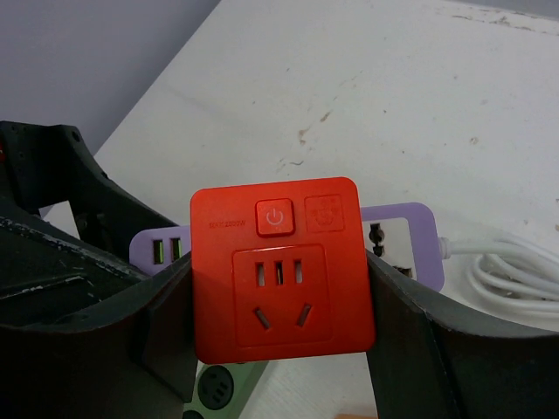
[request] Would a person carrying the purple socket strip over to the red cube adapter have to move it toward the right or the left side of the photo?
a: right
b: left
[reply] b
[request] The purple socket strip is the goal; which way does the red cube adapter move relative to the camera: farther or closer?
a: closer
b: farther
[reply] b
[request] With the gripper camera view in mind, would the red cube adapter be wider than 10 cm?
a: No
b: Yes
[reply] a
